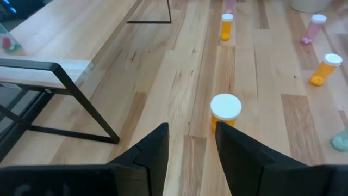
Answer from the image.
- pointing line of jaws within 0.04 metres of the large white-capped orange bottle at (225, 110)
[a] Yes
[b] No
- [b] No
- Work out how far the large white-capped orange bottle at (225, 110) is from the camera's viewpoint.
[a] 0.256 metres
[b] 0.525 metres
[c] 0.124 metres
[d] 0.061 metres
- [a] 0.256 metres
